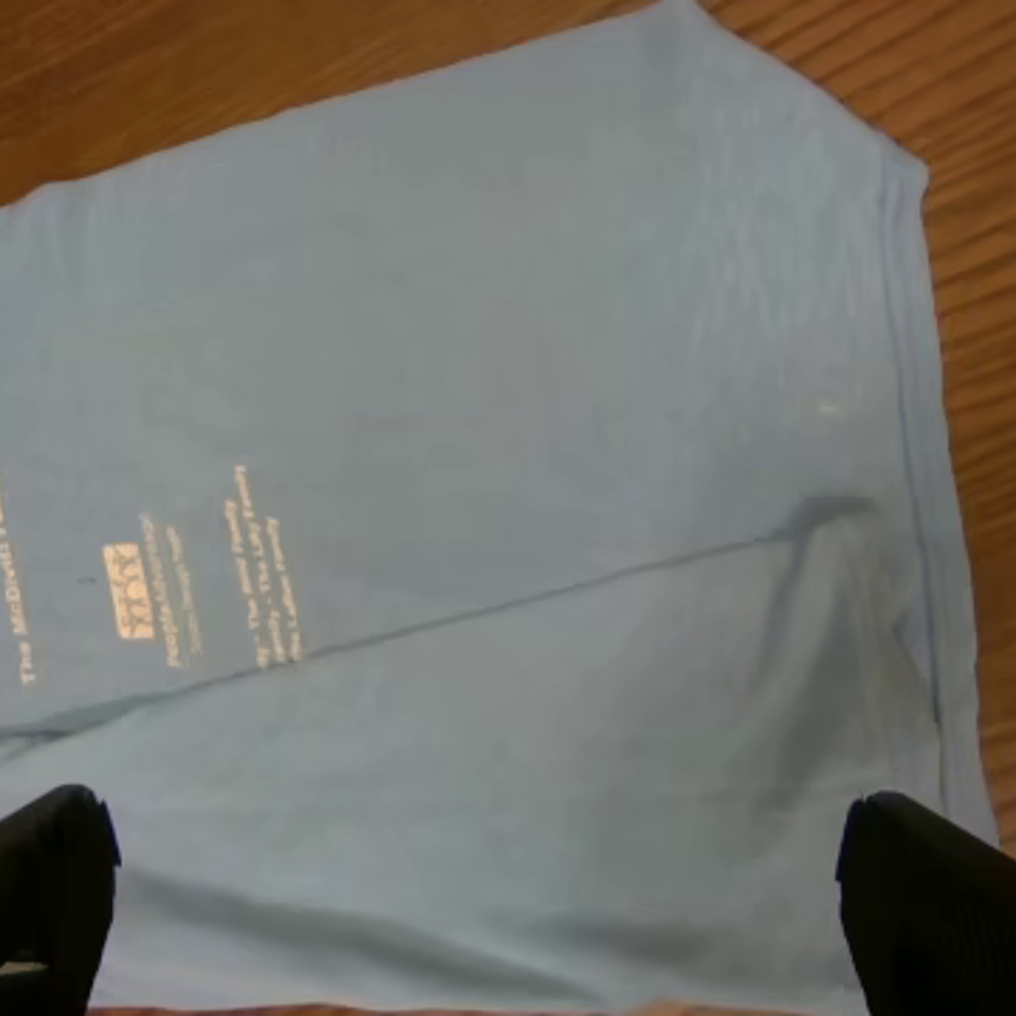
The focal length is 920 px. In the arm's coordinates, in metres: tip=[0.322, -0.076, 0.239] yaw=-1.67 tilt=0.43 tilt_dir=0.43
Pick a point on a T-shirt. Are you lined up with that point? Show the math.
T-shirt: at (323, 484)
Spot straight below the gripper: (630, 561)
Error right in the image ≈ -0.121 m
Error up in the image ≈ 0.026 m
Image right, in the arm's axes = (cos(yaw), sin(yaw)) = (cos(-1.67), sin(-1.67)) = (-0.099, -0.995)
Image up, in the arm's axes = (-sin(yaw), cos(yaw)) = (0.995, -0.099)
Move = error right × image right + error up × image up = -0.121 × (-0.099, -0.995) + 0.026 × (0.995, -0.099) = (0.038, 0.118) m
Goal = tip + move = (0.322, -0.076) + (0.038, 0.118) = (0.360, 0.042) m
Length of the move = √(0.038² + 0.118²) = 0.124 m
Lined up (within 0.02 m)? 0.124 ≥ 0.02, so no
